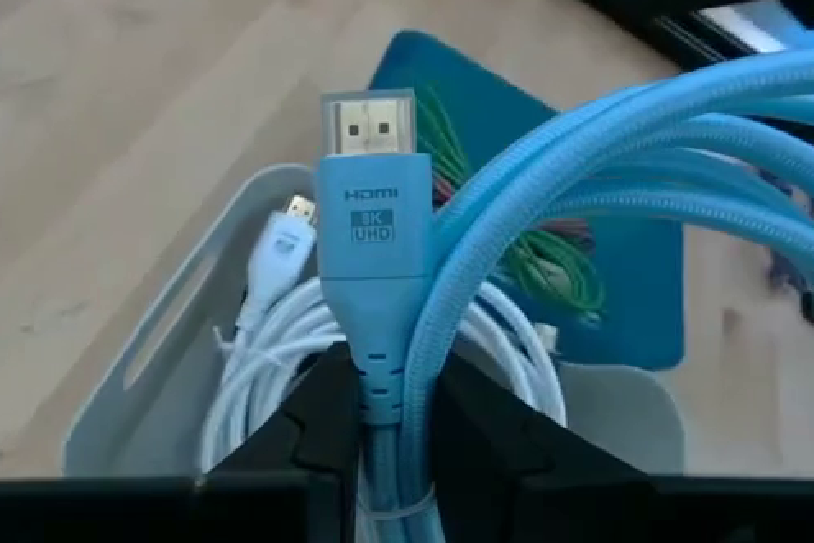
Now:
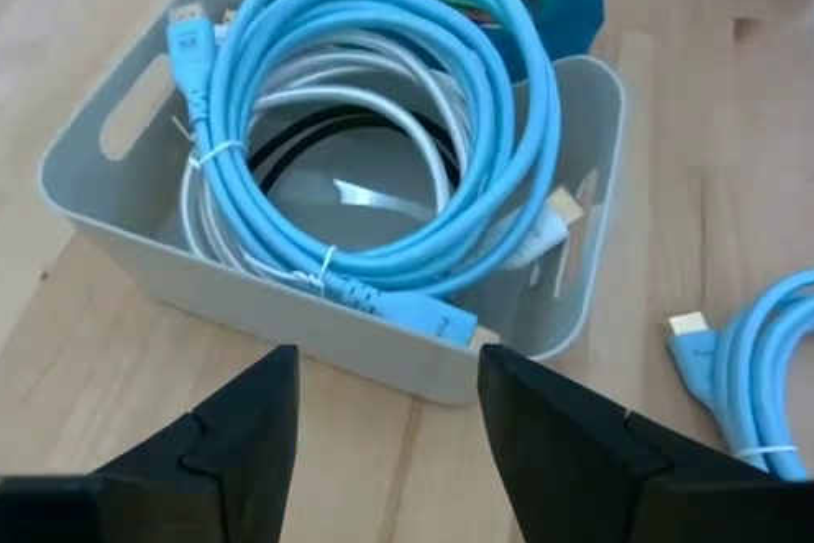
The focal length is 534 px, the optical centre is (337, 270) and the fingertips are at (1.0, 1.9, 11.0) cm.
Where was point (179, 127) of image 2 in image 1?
[216, 334]
